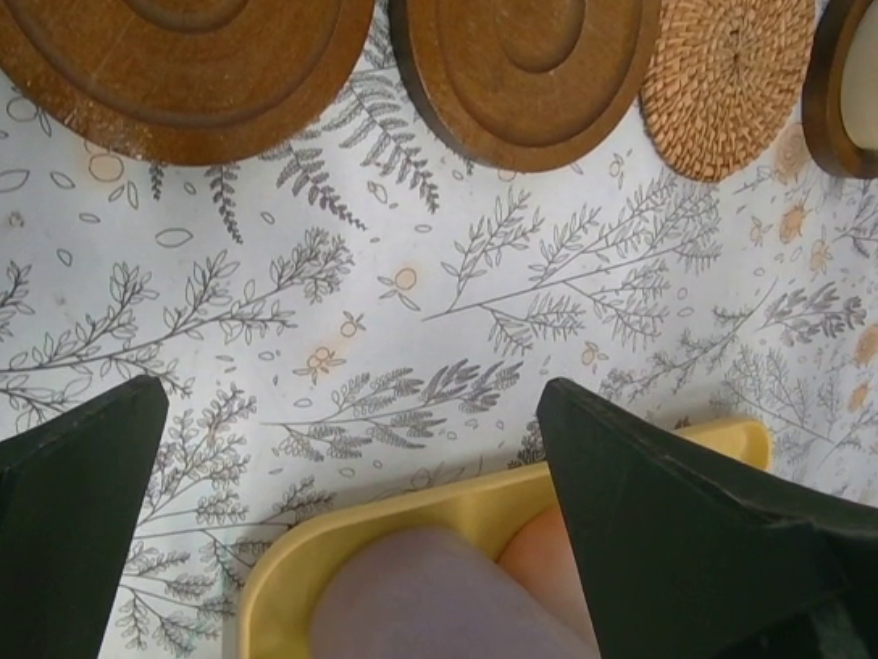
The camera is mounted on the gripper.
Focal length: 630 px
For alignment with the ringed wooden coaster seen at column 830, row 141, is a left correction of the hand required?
No
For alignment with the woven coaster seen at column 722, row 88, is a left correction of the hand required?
No
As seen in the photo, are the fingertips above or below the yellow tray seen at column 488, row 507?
Above
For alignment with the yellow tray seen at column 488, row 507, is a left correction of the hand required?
No
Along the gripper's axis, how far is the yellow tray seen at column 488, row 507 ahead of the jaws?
2.8 centimetres
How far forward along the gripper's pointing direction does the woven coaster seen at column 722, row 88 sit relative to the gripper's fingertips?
16.1 centimetres
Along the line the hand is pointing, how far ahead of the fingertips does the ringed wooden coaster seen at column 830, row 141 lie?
17.6 centimetres
